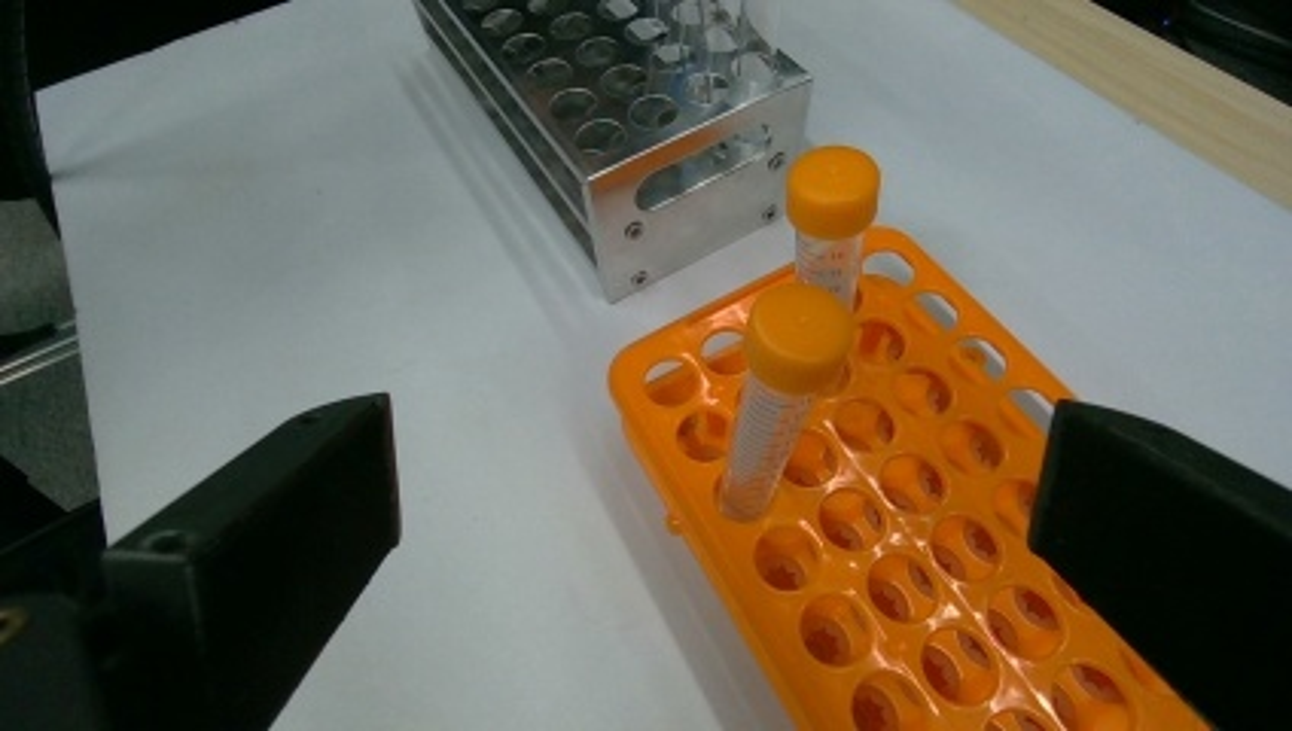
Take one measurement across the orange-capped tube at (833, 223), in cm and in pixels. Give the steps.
Actual size ≈ 1.7 cm
Edges: (786, 213), (860, 230)
Apparent size = sqrt((860 - 786)^2 + (230 - 213)^2) = 76 px
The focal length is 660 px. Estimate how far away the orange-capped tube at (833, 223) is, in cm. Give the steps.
Distance from the camera = focal length * actual size / apparent size = 660 * 1.7 / 76 = 14.8 cm
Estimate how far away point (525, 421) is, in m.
0.273
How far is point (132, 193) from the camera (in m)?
0.366
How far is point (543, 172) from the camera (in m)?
0.317
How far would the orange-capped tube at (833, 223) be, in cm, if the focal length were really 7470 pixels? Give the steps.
Distance from the camera = focal length * actual size / apparent size = 7470 * 1.7 / 76 = 167.1 cm
